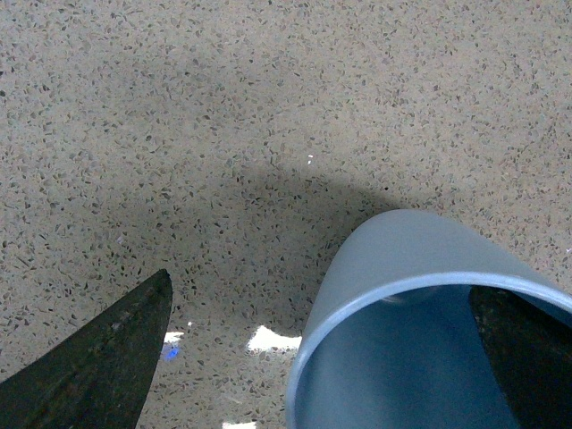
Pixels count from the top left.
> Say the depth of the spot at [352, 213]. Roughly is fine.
~7in.
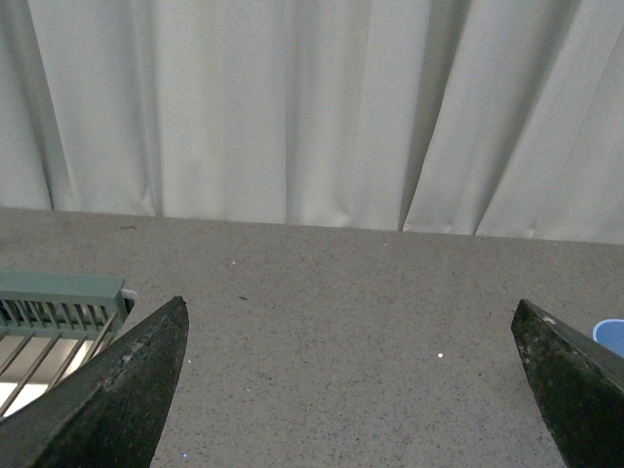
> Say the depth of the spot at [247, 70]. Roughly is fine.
~20in.
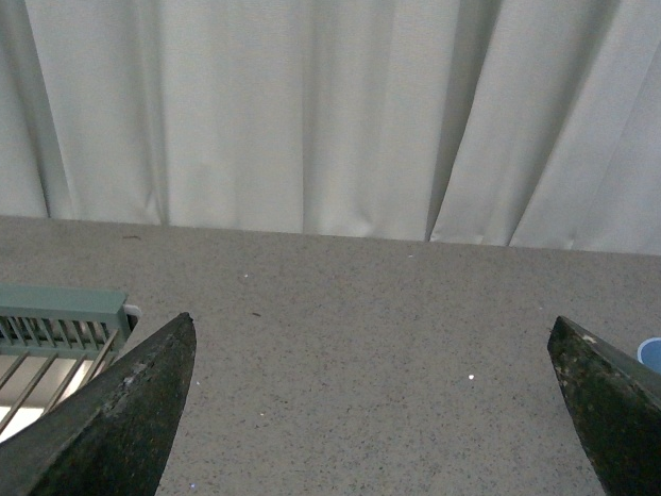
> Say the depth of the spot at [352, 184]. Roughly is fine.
~24in.
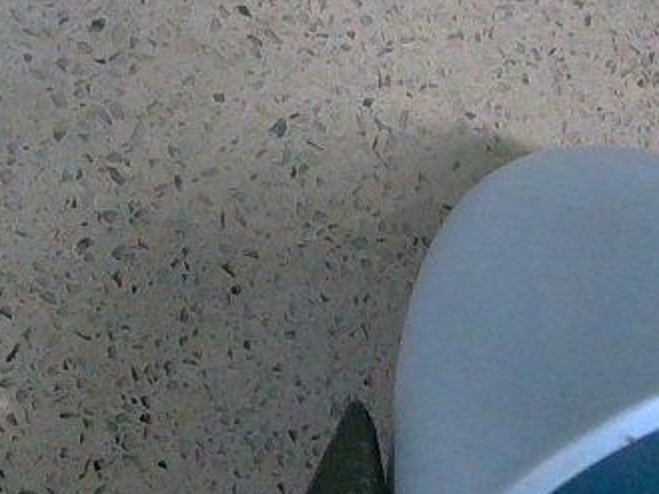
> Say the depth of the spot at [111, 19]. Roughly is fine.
~6in.
